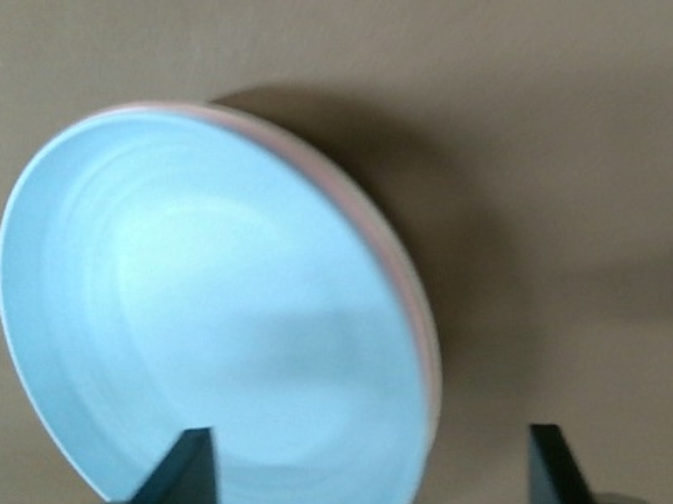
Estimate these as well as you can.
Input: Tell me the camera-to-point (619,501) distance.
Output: about 0.114 meters
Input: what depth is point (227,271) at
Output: about 0.262 meters
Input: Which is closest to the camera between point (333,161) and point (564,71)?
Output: point (564,71)
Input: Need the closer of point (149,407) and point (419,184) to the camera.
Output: point (419,184)
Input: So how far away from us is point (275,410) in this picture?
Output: about 0.275 meters
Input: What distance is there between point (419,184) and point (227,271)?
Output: about 0.084 meters
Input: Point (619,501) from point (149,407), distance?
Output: about 0.233 meters
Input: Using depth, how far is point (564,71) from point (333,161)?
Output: about 0.094 meters
